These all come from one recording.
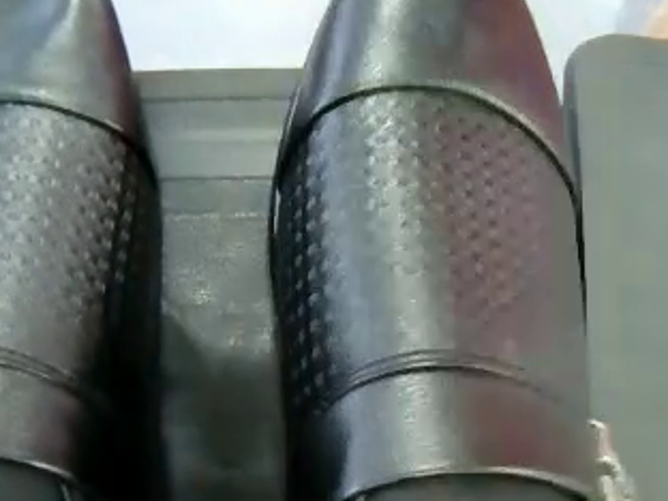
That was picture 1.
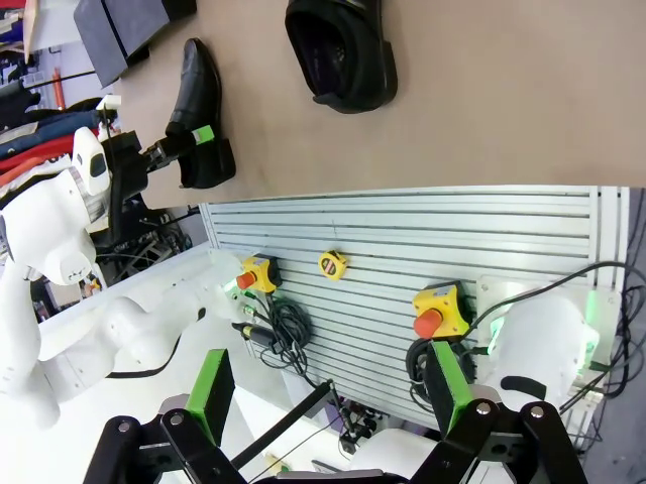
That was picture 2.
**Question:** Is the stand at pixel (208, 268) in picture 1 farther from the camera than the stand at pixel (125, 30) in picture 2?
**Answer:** No.

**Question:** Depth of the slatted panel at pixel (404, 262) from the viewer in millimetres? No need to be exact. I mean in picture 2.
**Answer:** 657 millimeters.

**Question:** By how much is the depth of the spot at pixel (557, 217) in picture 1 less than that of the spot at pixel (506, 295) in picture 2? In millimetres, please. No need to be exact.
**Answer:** 369 millimeters.

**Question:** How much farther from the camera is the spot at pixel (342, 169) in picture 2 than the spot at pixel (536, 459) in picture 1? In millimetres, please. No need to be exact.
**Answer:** 366 millimeters.

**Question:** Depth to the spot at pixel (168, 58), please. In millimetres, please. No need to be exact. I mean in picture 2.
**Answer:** 652 millimeters.

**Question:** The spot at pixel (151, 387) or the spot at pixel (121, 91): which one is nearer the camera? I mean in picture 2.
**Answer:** The spot at pixel (121, 91).

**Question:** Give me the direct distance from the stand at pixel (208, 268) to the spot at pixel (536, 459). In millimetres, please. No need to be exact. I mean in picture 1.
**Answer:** 129 millimeters.

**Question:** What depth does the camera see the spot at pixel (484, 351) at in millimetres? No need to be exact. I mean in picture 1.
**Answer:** 138 millimeters.

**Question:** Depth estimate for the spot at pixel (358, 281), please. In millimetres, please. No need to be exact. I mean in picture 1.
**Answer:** 149 millimeters.

